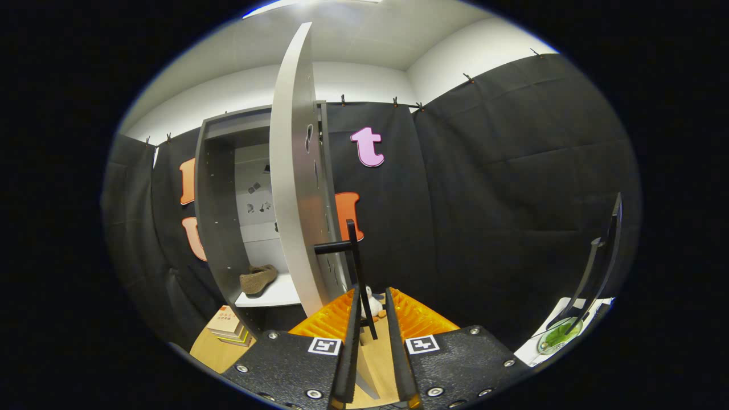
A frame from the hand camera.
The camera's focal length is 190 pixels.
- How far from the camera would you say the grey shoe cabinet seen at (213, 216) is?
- 410 millimetres
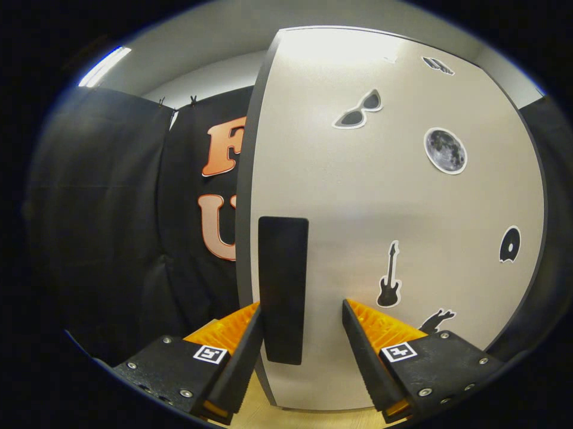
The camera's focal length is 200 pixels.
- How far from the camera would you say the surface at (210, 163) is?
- 754 millimetres
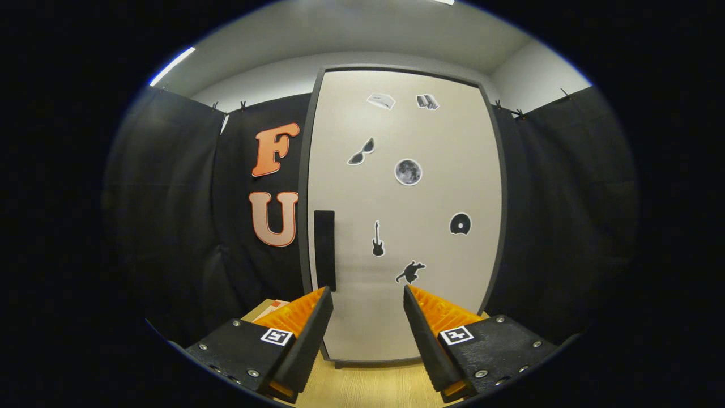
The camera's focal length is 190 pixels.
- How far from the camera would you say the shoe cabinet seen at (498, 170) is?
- 298 millimetres
